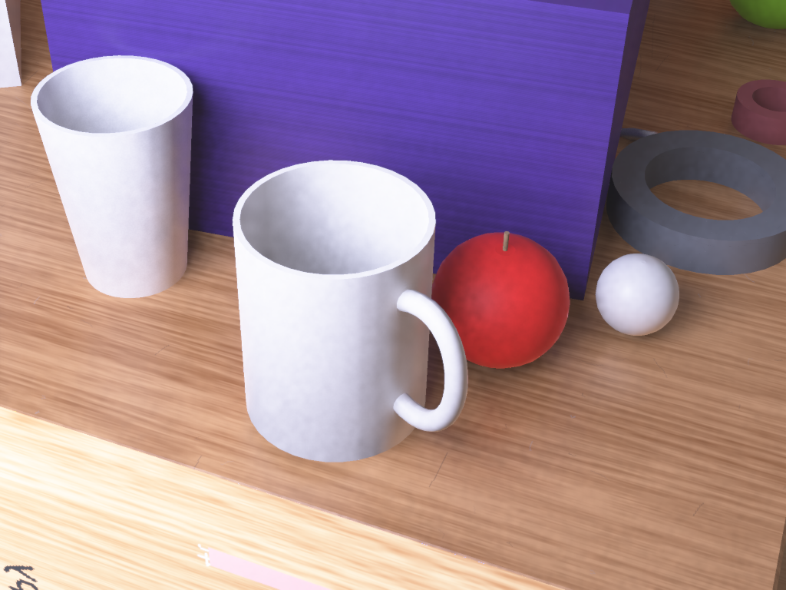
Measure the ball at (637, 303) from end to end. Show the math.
Physical size ≈ 4.2 cm
Edges: (637, 253), (637, 335)
Size in pixels = 335 - 253 = 82 px
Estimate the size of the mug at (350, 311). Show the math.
Physical size ≈ 13.9 cm
Edges: (339, 161), (362, 458)
Size in pixels = sqrt((362 - 339)^2 + (458 - 161)^2) = 298 px
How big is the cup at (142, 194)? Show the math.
Physical size ≈ 12.6 cm
Edges: (99, 58), (172, 285)
Size in pixels = sqrt((172 - 99)^2 + (285 - 58)^2) = 238 px
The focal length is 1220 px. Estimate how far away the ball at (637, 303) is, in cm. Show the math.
Depth = focal length * physical size / size in pixels = 1220 * 4.2 / 82 = 62.5 cm
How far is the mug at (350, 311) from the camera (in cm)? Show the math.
Depth = focal length * physical size / size in pixels = 1220 * 13.9 / 298 = 56.9 cm
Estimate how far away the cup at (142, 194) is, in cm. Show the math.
Depth = focal length * physical size / size in pixels = 1220 * 12.6 / 238 = 64.6 cm
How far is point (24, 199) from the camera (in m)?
0.725
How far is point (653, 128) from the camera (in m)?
0.804
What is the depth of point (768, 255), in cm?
68.4
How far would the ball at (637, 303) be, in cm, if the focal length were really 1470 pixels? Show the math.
Depth = focal length * physical size / size in pixels = 1470 * 4.2 / 82 = 75.3 cm
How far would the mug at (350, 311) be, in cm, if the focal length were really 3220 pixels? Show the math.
Depth = focal length * physical size / size in pixels = 3220 * 13.9 / 298 = 150.2 cm
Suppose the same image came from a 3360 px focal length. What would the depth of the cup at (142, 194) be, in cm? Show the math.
Depth = focal length * physical size / size in pixels = 3360 * 12.6 / 238 = 177.9 cm
